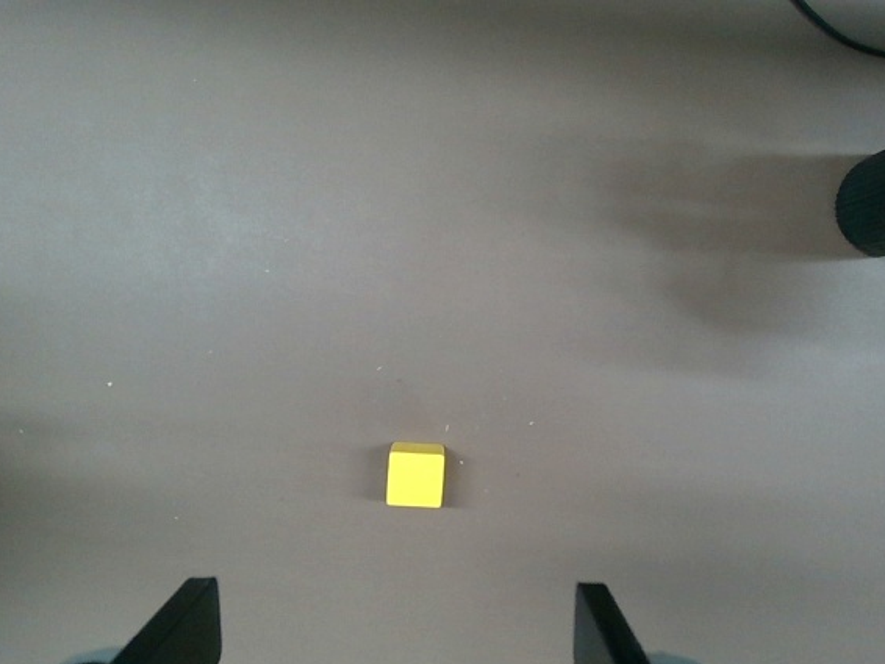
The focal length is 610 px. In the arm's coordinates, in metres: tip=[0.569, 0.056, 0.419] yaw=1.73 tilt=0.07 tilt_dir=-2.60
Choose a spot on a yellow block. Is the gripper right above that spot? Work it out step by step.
Yellow block: at (416, 464)
Spot straight below the gripper: (440, 415)
Offset right in the picture ~ -0.020 m
Offset up in the picture ~ -0.037 m
Picture right, in the arm's axes = (cos(yaw), sin(yaw)) = (cos(1.73), sin(1.73)) = (-0.159, 0.987)
Picture up, in the arm's axes = (-sin(yaw), cos(yaw)) = (-0.987, -0.159)
Move = offset right * picture right + offset up * picture up = -0.020 * (-0.159, 0.987) + (-0.037) * (-0.987, -0.159) = (0.040, -0.014) m
New position = tip + move = (0.569, 0.056) + (0.040, -0.014) = (0.609, 0.042) m
Distance to move = sqrt(0.040**2 + (-0.014)**2) = 0.042 m
Lined up (within 0.02 m)? 0.042 >= 0.02, so no
